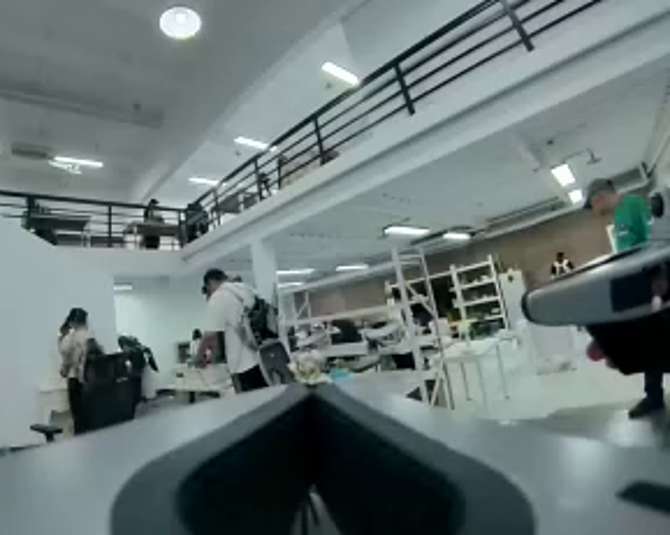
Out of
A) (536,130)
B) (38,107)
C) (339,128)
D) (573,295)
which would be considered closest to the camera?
(573,295)

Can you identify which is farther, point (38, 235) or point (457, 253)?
point (457, 253)

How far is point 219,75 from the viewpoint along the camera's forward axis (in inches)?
210.61

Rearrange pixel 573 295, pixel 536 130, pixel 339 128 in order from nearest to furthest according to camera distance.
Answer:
pixel 573 295, pixel 536 130, pixel 339 128

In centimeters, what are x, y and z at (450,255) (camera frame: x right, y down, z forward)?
(272.3, -23.6, 808.2)

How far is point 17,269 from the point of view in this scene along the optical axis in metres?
3.174

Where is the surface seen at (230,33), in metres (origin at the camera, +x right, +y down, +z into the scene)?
(-1.749, -3.915, 4.934)

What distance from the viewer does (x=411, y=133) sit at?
3.125 meters

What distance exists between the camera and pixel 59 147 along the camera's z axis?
6595 millimetres

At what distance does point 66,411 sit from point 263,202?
11.158 ft

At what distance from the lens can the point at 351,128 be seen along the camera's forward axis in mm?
4084

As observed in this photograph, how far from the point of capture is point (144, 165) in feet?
25.353

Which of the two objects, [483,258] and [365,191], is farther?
[483,258]

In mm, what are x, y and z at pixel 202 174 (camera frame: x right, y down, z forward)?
(-3682, -2531, 9092)

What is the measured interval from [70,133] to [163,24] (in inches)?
189.75

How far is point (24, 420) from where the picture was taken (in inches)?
115.06

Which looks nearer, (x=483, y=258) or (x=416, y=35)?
(x=416, y=35)

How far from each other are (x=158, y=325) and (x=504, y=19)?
7.355 m

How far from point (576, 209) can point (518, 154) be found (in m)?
4.709

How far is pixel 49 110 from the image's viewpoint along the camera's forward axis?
17.713 feet

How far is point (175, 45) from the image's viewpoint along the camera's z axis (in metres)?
4.899

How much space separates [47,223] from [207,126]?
3310mm

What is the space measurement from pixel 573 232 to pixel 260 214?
6.663 m
